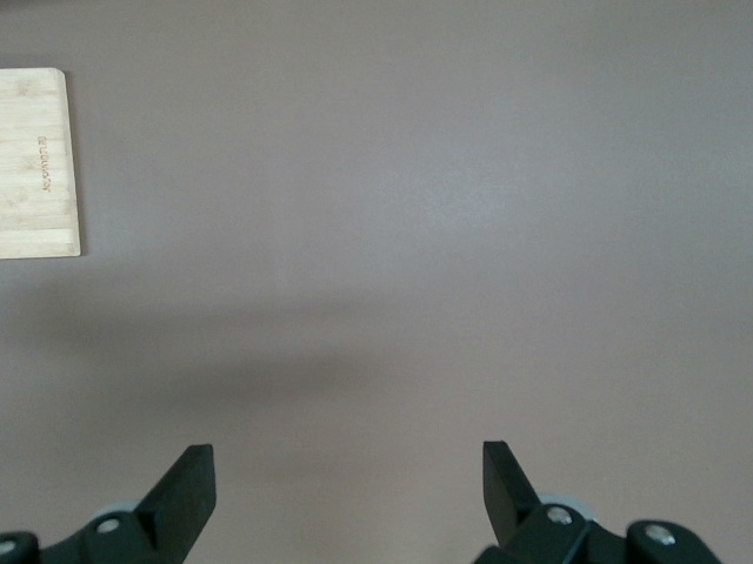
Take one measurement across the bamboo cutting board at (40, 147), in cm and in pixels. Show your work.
Real span ≈ 24.2 cm
Opposite edges: (40, 68), (40, 256)
Span in the image = 256 - 68 = 188 px
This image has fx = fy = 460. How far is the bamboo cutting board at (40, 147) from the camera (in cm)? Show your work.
Distance from the camera = focal length · real span / span in the image = 460 · 24.2 / 188 = 59.2 cm
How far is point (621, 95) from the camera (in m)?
0.58
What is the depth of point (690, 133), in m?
0.59
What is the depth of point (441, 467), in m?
0.63
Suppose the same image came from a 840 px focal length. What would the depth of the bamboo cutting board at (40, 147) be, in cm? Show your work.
Distance from the camera = focal length · real span / span in the image = 840 · 24.2 / 188 = 108.1 cm
